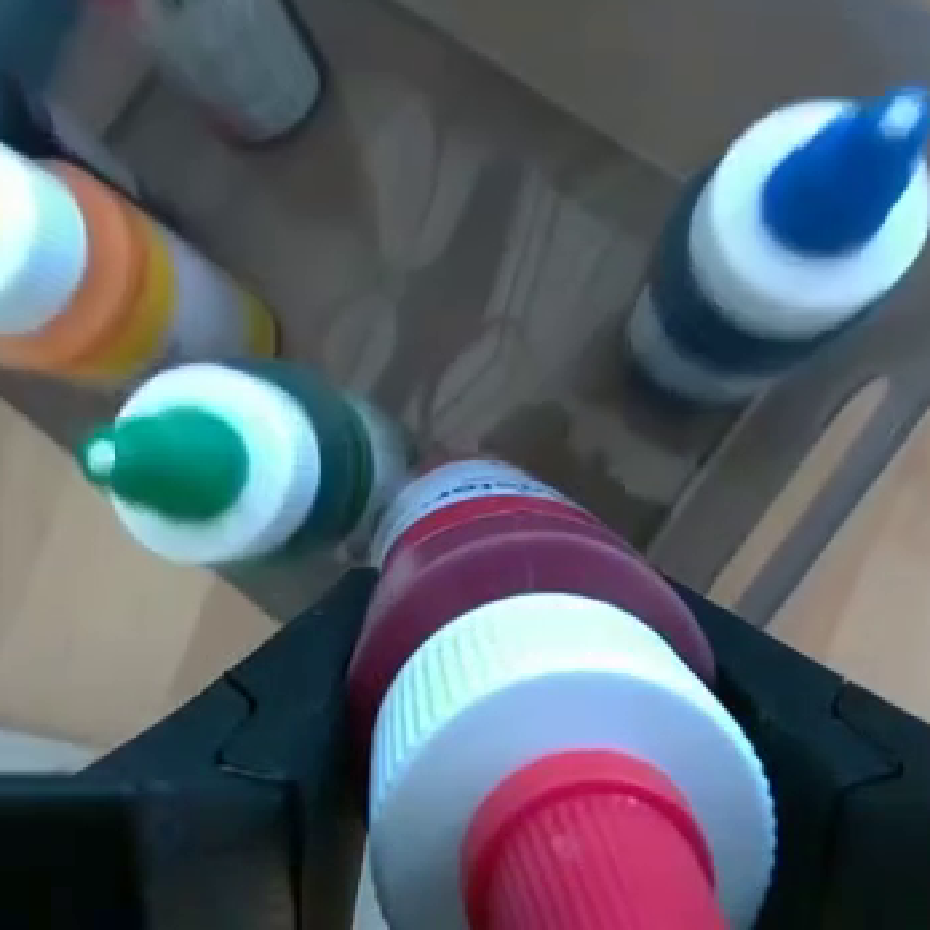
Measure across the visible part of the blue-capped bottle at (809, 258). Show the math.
Physical size ≈ 2.6 cm
Opposite edges: (716, 166), (862, 311)
Size in pixels = sqrt((862 - 716)^2 + (311 - 166)^2) = 206 px
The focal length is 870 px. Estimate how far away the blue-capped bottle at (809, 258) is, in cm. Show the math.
Distance from the camera = focal length * physical size / size in pixels = 870 * 2.6 / 206 = 11.0 cm
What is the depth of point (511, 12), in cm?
21.5
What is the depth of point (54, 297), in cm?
13.2
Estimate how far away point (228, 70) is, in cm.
18.3
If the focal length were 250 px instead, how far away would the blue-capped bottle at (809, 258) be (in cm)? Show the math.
Distance from the camera = focal length * physical size / size in pixels = 250 * 2.6 / 206 = 3.2 cm
